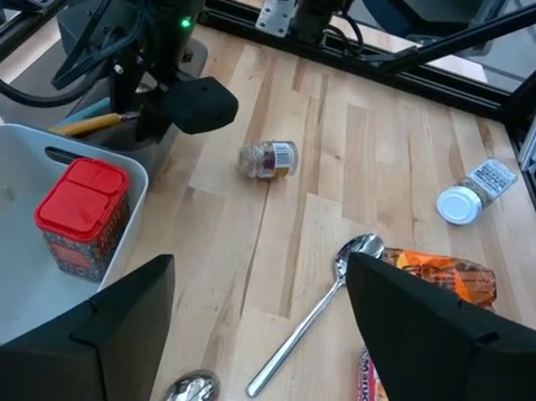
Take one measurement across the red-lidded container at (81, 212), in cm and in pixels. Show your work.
Real span: about 9.5 cm
Edge pixels: (59, 267), (103, 162)
Apparent span = sqrt((103 - 59)^2 + (267 - 162)^2) = 114 px
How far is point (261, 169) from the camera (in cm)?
39.8
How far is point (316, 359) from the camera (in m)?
0.313
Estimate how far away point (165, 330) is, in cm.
9.6
